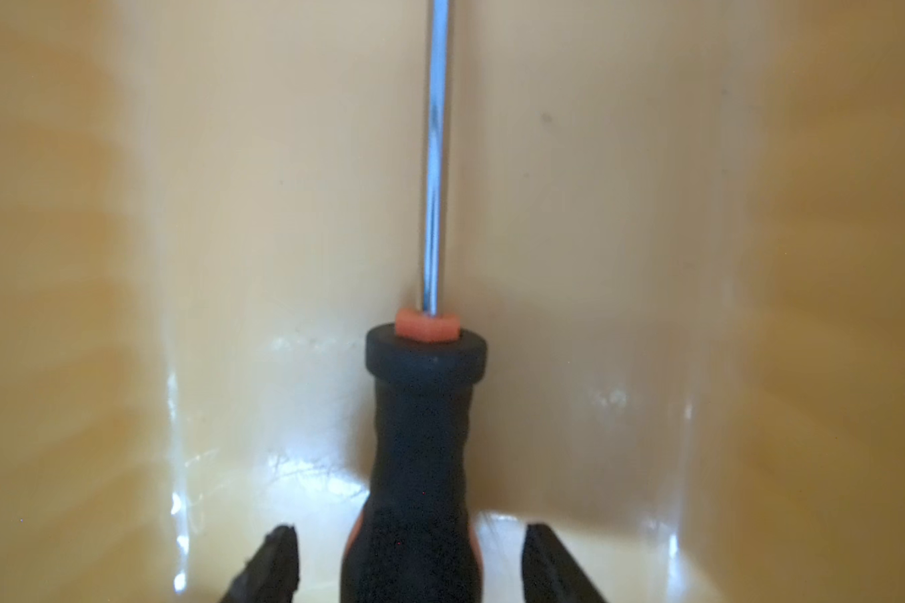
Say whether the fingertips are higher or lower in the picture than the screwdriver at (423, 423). The fingertips are lower in the picture.
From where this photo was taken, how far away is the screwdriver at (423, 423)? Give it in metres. The screwdriver at (423, 423) has a depth from the camera of 0.093 metres.
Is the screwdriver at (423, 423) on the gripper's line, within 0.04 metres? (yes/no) yes
